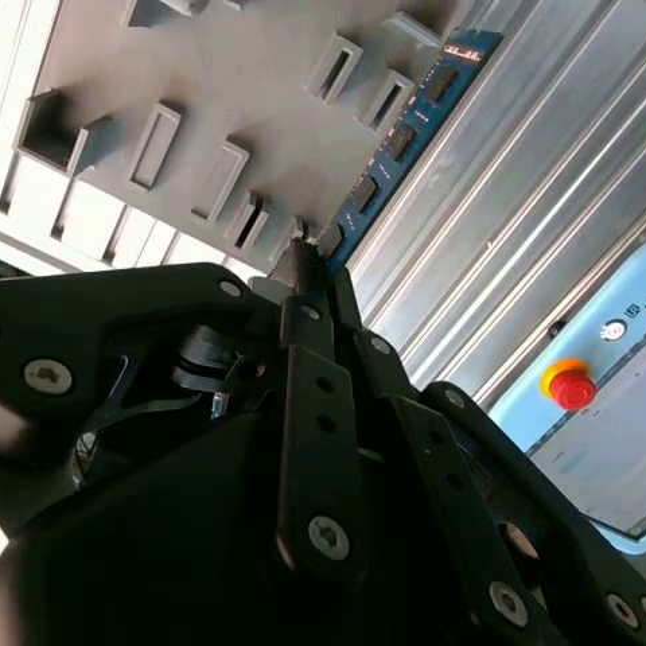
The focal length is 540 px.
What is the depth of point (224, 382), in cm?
11.2
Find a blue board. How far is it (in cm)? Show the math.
Pixel: (467, 53)
Edge pixels: (326, 254), (481, 31)
Span in pixels = √((481 − 326)² + (254 − 31)²) = 272 px
Physical span ≈ 7.1 cm
Depth = focal length × physical span ÷ span in pixels = 540 × 7.1 ÷ 272 = 14.1 cm
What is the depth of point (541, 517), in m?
0.10
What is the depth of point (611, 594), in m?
0.09
